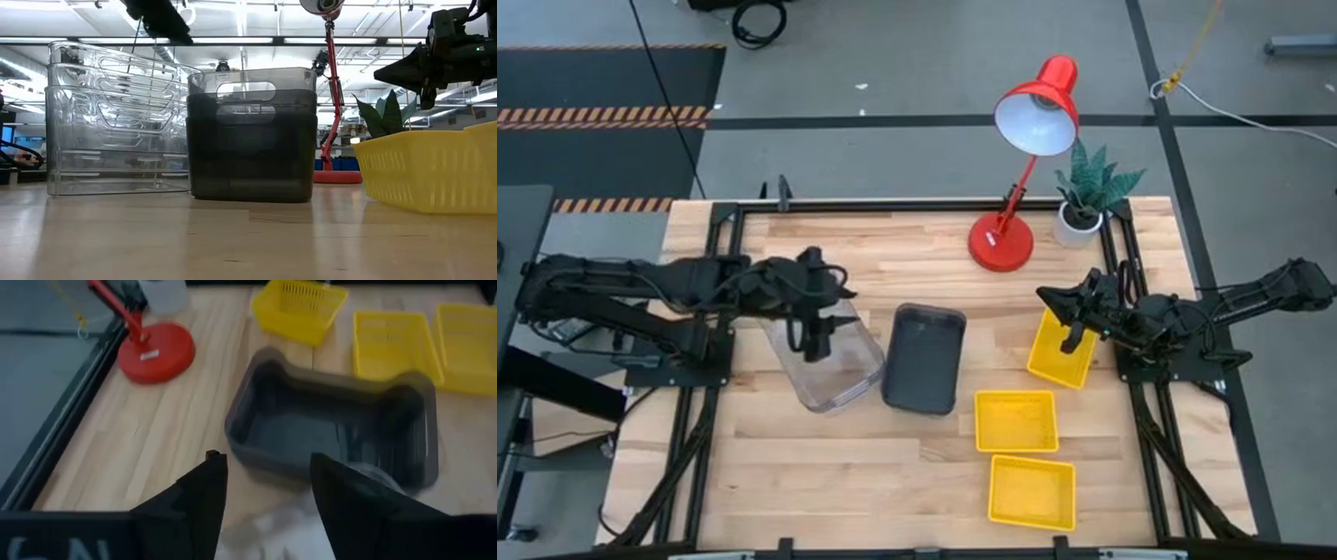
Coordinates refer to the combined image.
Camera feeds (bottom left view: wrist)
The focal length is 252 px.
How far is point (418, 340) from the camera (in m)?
0.419
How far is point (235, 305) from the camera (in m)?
0.570
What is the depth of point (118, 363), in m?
0.465
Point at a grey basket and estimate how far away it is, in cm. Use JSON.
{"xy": [334, 424], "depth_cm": 38.2}
